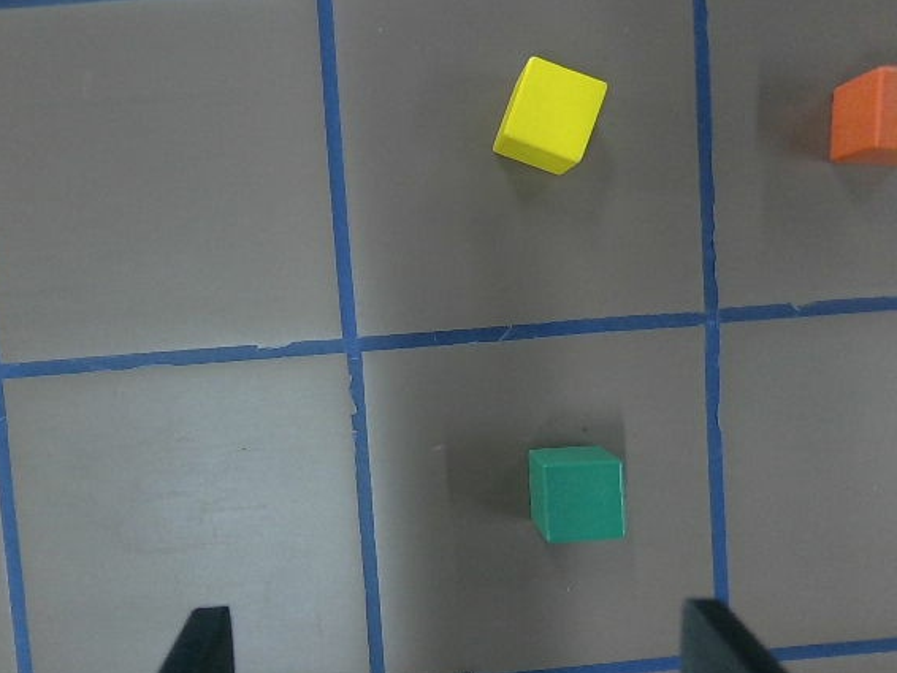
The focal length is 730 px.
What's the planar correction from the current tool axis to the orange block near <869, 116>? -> Move 27.7 cm to the right and 17.3 cm up.
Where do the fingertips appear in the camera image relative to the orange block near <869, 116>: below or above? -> The fingertips appear below the orange block near <869, 116> in the camera image.
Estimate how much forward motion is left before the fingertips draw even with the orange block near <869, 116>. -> 30.3 cm along the approach axis.
